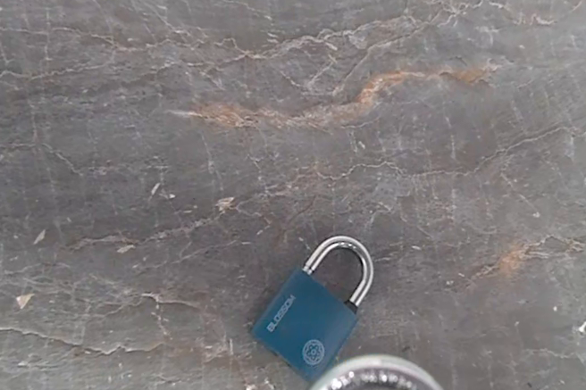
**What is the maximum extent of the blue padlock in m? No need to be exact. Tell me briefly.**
I make the blue padlock about 0.06 m.

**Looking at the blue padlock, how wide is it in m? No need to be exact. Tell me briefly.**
Something like 0.04 m.

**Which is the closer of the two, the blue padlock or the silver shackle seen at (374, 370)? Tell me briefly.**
The silver shackle is the nearer one.

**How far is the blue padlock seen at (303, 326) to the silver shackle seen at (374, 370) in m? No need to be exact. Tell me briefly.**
Around 0.18 m.

